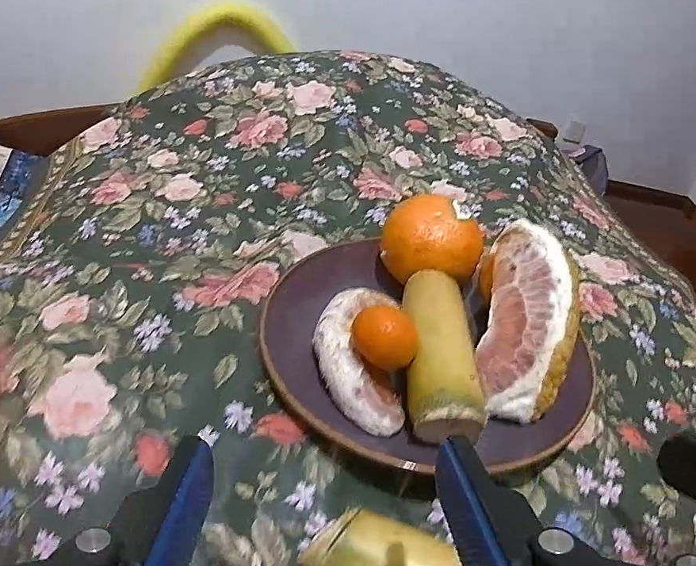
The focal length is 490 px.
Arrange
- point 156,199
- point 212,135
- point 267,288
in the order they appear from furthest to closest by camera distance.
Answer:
point 212,135, point 156,199, point 267,288

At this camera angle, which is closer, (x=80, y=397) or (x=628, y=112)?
(x=80, y=397)

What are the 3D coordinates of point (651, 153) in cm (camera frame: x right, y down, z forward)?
(132.8, -59.2, 179.2)

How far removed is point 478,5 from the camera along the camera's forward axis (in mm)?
1301

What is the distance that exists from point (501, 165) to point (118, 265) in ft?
1.313

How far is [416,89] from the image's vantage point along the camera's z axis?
0.601 m

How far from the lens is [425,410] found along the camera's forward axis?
0.675 ft

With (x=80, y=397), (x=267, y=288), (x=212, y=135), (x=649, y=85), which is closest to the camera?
(x=80, y=397)

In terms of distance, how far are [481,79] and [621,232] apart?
1.157 m

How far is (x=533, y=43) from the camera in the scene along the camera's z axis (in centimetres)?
140.8

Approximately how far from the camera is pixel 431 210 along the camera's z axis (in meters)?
0.298

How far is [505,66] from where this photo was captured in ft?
4.783

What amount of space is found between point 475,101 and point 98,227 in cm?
50.0

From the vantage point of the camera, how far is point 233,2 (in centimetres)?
118.2

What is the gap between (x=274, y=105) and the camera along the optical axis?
52.9 cm

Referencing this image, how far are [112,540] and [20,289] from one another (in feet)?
0.854

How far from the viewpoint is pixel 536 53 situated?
1433 mm

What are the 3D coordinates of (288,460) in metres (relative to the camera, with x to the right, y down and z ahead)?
(-0.027, 0.079, 0.208)

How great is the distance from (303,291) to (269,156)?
0.237 meters

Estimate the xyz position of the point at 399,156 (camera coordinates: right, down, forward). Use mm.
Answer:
(55, -135, 507)

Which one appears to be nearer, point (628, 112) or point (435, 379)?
point (435, 379)

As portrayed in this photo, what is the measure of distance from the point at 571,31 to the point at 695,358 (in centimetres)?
148.9

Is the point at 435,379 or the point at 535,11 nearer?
the point at 435,379
